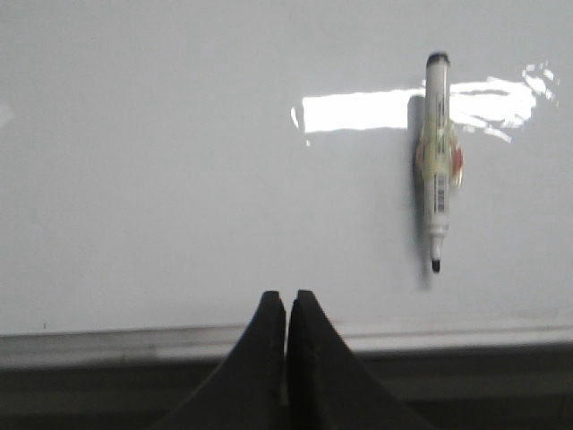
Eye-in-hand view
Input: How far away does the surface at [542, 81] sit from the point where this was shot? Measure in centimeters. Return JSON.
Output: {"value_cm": 32.3}
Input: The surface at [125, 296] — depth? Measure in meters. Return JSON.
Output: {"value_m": 0.278}
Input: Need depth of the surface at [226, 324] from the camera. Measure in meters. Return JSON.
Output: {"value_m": 0.271}
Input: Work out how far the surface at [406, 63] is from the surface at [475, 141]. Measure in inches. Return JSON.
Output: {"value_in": 3.0}
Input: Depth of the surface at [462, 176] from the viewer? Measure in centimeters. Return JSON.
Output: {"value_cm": 30.1}
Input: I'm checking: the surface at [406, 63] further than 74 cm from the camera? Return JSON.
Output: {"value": false}
